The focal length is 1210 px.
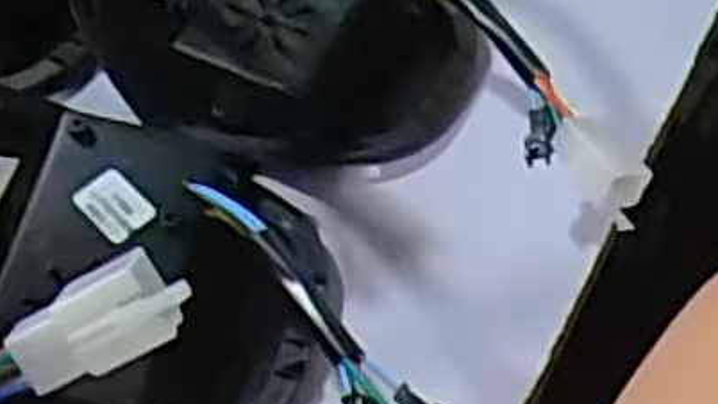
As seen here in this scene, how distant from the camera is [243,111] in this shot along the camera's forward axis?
416 mm

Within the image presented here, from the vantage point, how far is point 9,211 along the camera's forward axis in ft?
1.253

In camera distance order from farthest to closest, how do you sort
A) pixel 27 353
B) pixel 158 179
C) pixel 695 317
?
pixel 158 179 → pixel 695 317 → pixel 27 353

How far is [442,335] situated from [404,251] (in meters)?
0.035

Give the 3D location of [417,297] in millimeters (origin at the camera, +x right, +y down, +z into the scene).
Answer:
(18, 30, 385)

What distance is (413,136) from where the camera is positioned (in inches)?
16.59

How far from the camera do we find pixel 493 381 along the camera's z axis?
36.2 cm

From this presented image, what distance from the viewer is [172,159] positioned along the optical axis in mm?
373

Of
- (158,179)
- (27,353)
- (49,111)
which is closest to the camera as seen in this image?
(27,353)

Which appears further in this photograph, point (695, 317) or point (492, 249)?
point (492, 249)

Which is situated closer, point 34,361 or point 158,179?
point 34,361

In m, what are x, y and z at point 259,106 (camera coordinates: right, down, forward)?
(-0.033, -0.032, 0.412)

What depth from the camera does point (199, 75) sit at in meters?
0.416

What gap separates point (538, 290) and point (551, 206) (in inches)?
1.10

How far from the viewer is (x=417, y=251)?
39.6 cm

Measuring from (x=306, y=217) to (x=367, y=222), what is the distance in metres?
0.020

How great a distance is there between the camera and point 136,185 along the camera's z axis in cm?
35.7

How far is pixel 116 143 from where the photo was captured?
1.204 ft

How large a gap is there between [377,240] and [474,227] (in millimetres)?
32

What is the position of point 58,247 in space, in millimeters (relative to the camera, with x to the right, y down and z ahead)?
(-85, 13, 347)

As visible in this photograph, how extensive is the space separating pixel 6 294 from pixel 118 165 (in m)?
0.049

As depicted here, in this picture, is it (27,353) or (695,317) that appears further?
(695,317)

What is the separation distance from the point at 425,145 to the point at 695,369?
14.0cm
